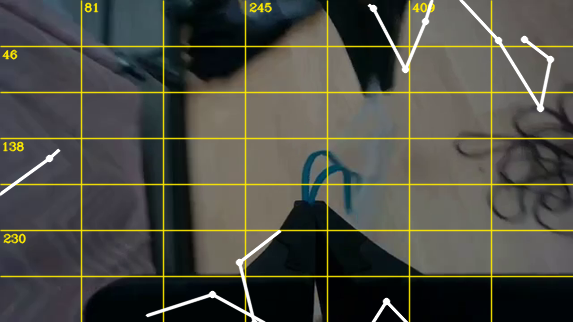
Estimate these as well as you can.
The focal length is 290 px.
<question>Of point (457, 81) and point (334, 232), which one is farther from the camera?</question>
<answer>Point (457, 81)</answer>
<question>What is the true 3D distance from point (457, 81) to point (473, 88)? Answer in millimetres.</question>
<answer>About 17 mm</answer>
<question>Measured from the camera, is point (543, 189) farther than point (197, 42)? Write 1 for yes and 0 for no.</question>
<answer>0</answer>
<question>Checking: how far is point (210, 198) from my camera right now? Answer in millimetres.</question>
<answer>About 367 mm</answer>
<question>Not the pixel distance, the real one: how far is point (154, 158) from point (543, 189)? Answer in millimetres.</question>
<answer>About 1281 mm</answer>
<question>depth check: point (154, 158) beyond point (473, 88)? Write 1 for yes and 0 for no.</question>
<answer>1</answer>
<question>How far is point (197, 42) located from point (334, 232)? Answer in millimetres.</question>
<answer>About 428 mm</answer>
